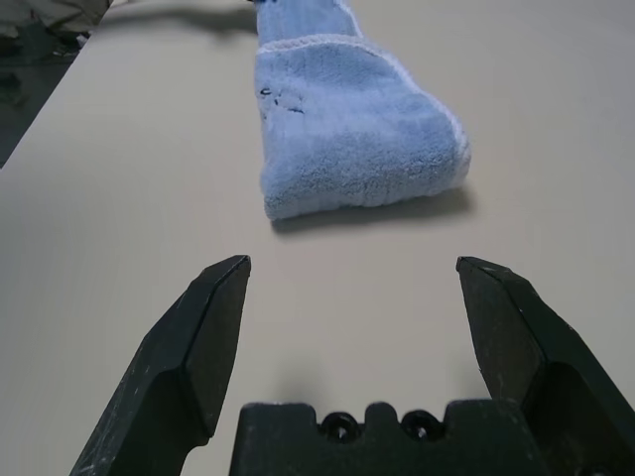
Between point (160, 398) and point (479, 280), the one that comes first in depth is point (160, 398).
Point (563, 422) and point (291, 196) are 13.8 cm apart.
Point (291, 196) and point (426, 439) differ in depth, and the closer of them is point (426, 439).
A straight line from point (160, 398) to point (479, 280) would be 8.5 cm long.
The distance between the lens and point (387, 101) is 22.0 cm.
